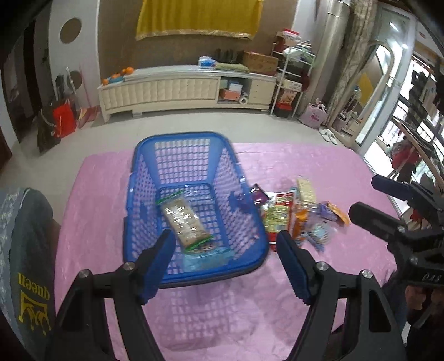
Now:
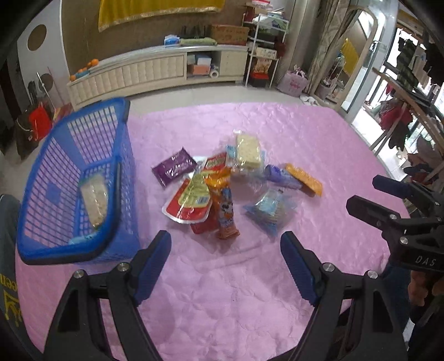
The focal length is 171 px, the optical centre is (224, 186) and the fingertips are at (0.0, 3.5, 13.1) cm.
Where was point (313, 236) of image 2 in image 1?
[343, 255]
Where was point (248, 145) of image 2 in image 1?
[307, 187]
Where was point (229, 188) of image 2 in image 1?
[307, 221]
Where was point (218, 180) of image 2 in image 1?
[302, 215]
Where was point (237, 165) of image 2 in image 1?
[301, 203]
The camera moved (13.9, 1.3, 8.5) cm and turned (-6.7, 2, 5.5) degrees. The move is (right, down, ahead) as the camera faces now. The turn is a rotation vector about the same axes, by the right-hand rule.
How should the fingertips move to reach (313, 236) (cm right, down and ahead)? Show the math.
Match in image 1: (343, 255)
Lens distortion: too large to triangulate
Depth by eye ≈ 25.3 cm
Right of the camera ≈ 15.2 cm
Down from the camera ≈ 8.5 cm
From the fingertips = (right, down, depth) - fingertips = (15.2, 8.5, 25.3) - (0.0, 3.5, 13.1) = (15.2, 5.0, 12.2) cm
Between the fingers? no
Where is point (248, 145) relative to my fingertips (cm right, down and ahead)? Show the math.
Match in image 1: (307, 187)
Lens distortion: too large to triangulate
Depth by eye ≈ 28.6 cm
Right of the camera ≈ 4.2 cm
Down from the camera ≈ -7.1 cm
From the fingertips = (right, down, depth) - fingertips = (4.2, -7.1, 28.6) - (0.0, 3.5, 13.1) = (4.2, -10.6, 15.5) cm
Between the fingers? no
